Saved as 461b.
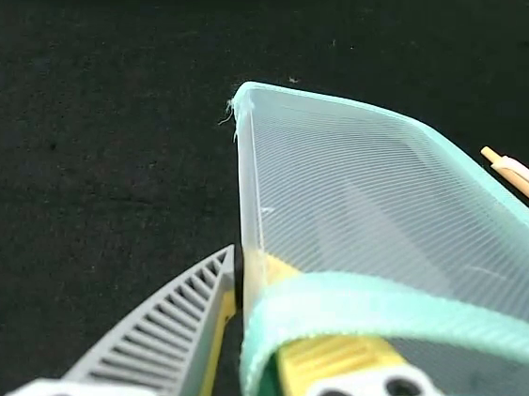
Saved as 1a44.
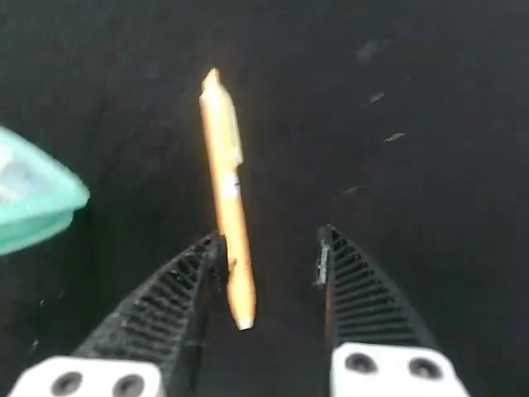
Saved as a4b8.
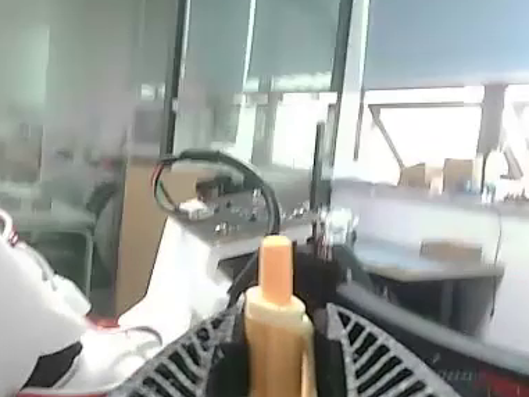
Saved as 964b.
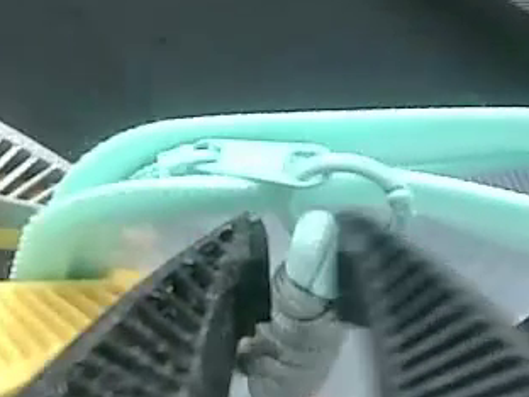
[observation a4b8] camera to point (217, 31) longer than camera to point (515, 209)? Yes.
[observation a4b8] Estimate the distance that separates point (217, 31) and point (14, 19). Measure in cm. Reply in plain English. My estimate is 83.4 cm.
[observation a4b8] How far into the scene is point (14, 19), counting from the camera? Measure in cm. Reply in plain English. Approximately 251.1 cm.
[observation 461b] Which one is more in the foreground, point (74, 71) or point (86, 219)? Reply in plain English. Point (86, 219), I think.
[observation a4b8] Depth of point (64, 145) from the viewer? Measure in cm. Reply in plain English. 262.9 cm from the camera.
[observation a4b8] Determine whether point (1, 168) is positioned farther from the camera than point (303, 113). No.
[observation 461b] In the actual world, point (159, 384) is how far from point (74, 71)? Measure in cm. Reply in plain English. The distance is about 30.8 cm.
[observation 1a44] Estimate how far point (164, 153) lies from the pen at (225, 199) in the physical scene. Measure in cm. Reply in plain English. Roughly 4.4 cm in a straight line.
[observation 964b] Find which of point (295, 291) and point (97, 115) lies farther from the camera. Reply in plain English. It would be point (97, 115).
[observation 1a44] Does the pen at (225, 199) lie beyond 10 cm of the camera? Yes.
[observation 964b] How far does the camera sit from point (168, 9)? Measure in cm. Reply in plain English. Around 47.5 cm.
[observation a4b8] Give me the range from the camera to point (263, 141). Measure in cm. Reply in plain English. I'd estimate 303.9 cm.
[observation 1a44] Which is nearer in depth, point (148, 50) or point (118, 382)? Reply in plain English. Pretty sure it's point (118, 382).
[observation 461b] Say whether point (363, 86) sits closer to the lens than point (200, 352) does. No.
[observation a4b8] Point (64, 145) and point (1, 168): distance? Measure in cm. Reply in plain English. Around 24.7 cm.
